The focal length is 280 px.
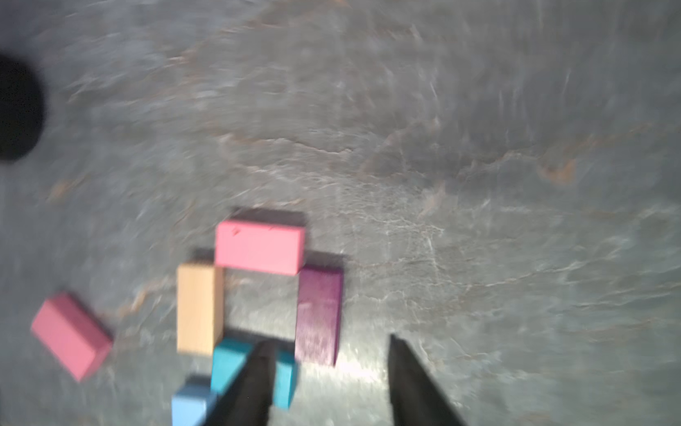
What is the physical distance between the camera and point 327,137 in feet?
0.632

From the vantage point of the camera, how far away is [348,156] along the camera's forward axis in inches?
7.56

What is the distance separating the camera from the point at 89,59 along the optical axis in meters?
0.210

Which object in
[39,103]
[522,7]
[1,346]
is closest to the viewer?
[522,7]

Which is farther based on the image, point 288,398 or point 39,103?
point 39,103

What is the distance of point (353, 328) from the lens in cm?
19.7

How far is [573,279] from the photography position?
0.181 m

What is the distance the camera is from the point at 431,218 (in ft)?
0.617

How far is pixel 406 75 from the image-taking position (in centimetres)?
18.5

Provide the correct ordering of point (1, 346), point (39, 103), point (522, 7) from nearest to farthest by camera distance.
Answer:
point (522, 7) → point (39, 103) → point (1, 346)

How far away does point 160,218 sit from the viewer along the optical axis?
0.211 meters

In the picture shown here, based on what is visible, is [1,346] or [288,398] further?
[1,346]

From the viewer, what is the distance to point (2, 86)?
0.621ft

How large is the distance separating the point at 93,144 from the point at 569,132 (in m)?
0.347

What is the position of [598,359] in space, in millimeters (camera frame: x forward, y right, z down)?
(182, 159, 84)

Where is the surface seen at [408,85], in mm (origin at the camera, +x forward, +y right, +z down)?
(185, 45, -80)

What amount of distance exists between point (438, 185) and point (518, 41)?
0.096 m

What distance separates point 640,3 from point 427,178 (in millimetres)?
154

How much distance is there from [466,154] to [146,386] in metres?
0.295

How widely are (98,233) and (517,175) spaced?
0.317 metres

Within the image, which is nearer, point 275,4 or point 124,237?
point 275,4

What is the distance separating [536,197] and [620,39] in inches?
3.89

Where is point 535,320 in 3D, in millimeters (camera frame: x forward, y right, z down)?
(185, 123, 64)
